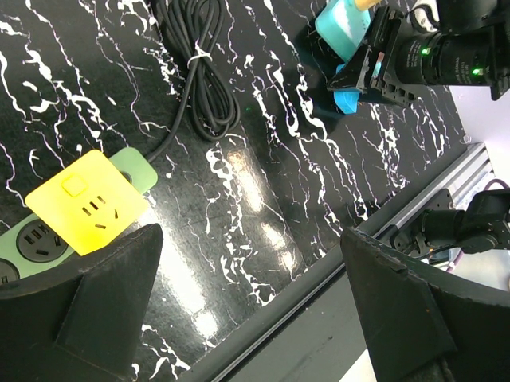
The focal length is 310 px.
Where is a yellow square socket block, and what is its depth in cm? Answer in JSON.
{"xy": [88, 203], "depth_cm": 22.0}
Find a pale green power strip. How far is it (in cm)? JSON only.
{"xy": [130, 162], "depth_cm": 29.5}
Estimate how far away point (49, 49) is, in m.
0.295
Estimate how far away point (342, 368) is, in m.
0.435
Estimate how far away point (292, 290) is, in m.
0.417
